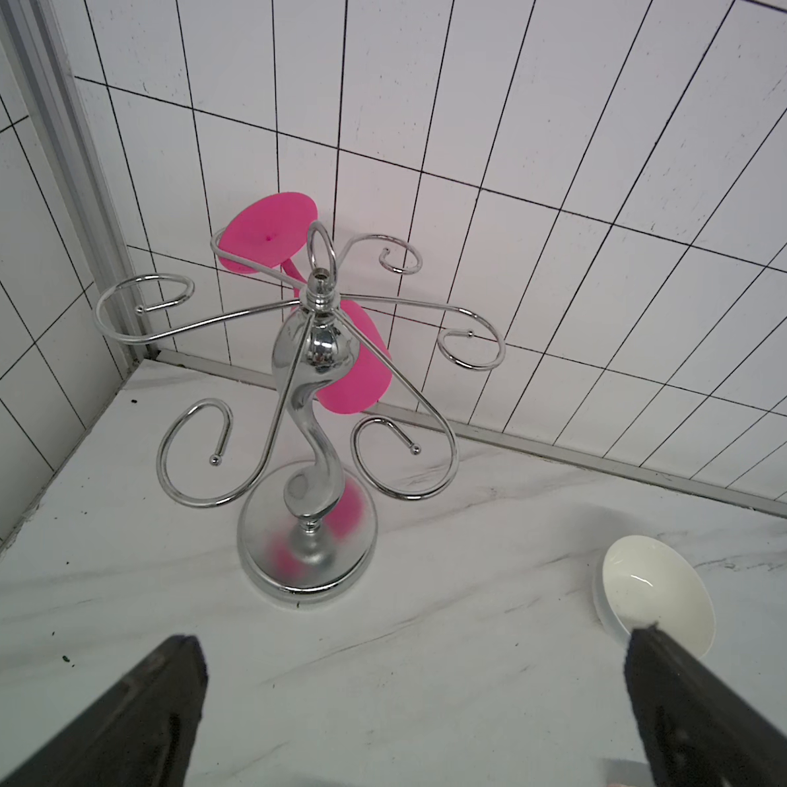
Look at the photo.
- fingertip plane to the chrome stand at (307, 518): 10.5 inches
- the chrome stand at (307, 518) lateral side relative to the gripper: left
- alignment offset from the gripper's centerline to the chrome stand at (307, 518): 3.4 inches left, 7.8 inches down
